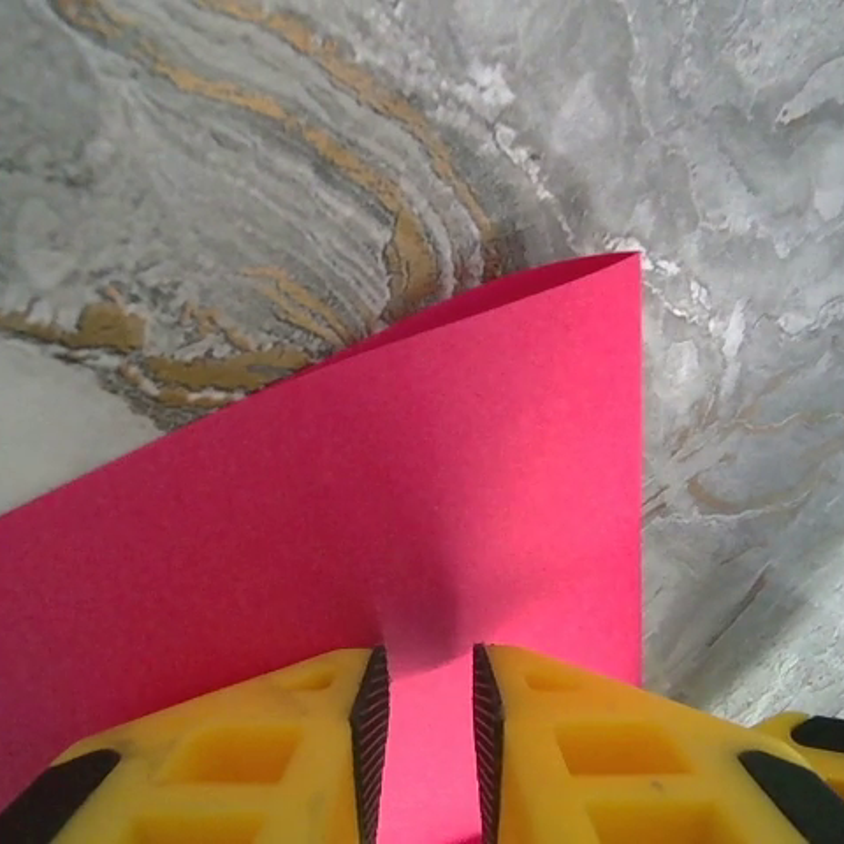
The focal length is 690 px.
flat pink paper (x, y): 375,510
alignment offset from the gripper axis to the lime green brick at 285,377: Not in view
